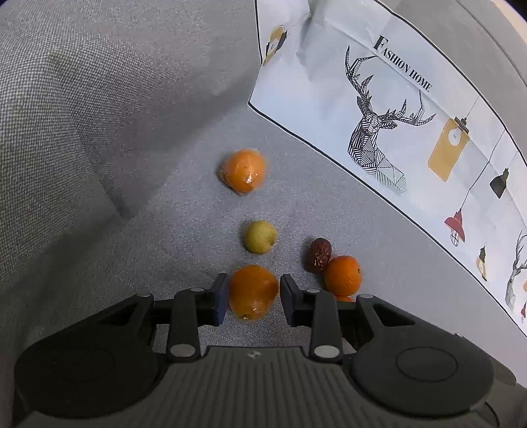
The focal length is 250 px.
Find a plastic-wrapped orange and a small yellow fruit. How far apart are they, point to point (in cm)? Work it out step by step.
Plastic-wrapped orange: pixel (253, 285), depth ≈ 15.6 cm
Small yellow fruit: pixel (260, 235), depth ≈ 19.2 cm
Offset in the image plane ≈ 3.1 cm
Depth offset = 19.2 - 15.6 = 3.6 cm
Distance = √(offset in the image plane² + depth offset²) = √(3.1² + 3.6²) = 4.8 cm
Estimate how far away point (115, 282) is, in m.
0.151
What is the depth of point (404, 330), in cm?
6.0
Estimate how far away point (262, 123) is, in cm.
27.8
